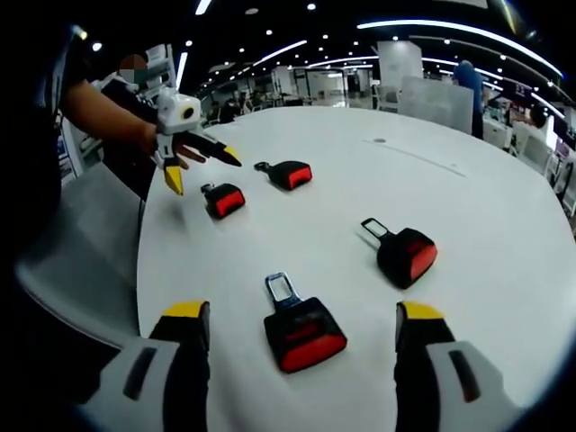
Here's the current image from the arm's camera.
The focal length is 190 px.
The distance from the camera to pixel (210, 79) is 4.555 m.
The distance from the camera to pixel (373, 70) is 3.944 m.
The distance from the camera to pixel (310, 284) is 0.165 m.
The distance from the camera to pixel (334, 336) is 0.103 m.
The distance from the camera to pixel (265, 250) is 0.206 m.
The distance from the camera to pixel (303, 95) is 5.143 m.
